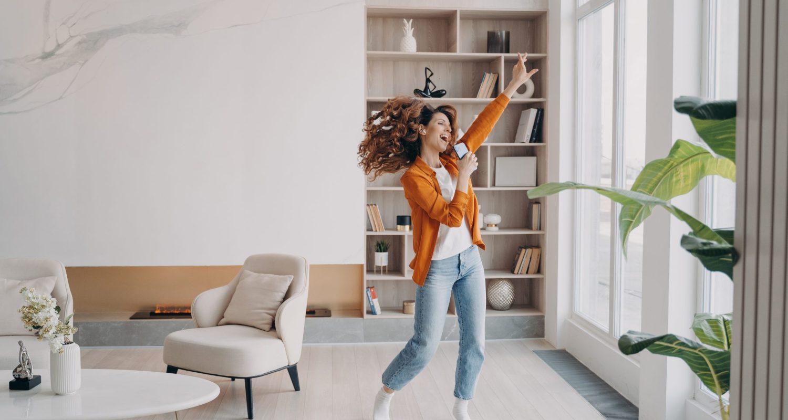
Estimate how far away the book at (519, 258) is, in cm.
473.0
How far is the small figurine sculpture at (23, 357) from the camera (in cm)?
244.7
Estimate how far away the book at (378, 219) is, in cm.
456.2
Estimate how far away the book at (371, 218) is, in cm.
457.0
